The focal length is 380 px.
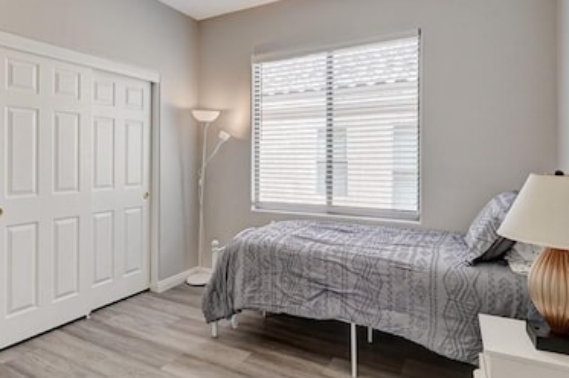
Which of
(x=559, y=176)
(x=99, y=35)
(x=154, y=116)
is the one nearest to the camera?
(x=559, y=176)

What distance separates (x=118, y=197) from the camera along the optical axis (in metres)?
3.21

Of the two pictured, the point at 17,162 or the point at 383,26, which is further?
the point at 383,26

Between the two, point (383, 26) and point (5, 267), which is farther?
point (383, 26)

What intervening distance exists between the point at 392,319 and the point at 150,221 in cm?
235

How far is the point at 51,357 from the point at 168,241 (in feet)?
4.98

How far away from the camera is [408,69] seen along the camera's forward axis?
3.16 metres

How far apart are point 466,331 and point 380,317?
0.41 m

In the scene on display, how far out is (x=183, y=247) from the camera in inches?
154

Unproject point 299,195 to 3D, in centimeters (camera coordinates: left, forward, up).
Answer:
(-11, 365, -5)

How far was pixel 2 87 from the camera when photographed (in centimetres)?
222

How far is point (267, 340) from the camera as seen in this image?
8.98 ft

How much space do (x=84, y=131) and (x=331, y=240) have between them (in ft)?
6.77

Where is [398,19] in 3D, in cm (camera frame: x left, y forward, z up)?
(-89, 311, 138)

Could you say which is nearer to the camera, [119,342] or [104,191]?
[119,342]

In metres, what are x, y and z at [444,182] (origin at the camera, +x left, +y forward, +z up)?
(-1.19, 3.09, 0.07)

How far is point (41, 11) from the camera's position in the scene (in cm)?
237

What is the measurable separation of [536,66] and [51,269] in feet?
12.1

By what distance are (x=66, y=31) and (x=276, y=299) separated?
2428mm

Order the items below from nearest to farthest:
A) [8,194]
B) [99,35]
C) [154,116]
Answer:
[8,194] → [99,35] → [154,116]

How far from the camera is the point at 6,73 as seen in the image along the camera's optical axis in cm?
224

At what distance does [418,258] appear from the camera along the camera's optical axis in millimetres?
2323

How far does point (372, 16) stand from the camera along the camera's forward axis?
319cm
